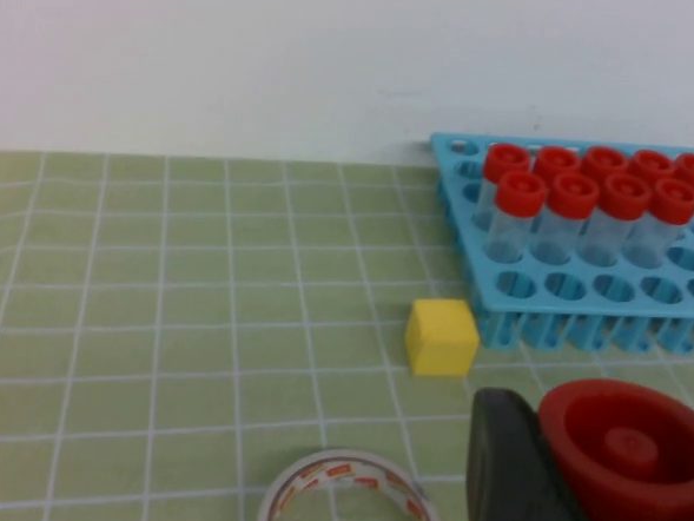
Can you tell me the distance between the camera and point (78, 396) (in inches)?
17.34

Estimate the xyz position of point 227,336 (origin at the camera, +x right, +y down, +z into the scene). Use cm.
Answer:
(-8.2, 5.3, 49.5)

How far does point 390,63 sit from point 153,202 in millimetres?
234

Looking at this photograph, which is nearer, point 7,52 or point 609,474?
point 609,474

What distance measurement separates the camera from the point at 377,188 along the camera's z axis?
2.179 ft

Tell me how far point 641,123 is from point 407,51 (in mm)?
240

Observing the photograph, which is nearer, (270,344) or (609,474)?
(609,474)

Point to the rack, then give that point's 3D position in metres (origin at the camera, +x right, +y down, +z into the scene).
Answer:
[596,307], at (0.166, 0.031, 0.481)

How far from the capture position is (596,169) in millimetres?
500

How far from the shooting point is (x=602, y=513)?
0.098 m

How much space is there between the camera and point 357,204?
0.640 meters

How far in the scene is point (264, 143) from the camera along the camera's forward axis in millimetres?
664

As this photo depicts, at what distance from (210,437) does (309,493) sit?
0.069 m

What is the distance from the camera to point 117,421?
0.430 metres

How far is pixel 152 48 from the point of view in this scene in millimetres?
591

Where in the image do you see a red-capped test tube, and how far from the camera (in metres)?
(625,448), 0.108 metres

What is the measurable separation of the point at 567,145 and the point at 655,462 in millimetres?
584

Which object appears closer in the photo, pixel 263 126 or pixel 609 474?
pixel 609 474

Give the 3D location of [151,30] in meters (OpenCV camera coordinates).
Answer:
(-0.157, -0.185, 0.579)
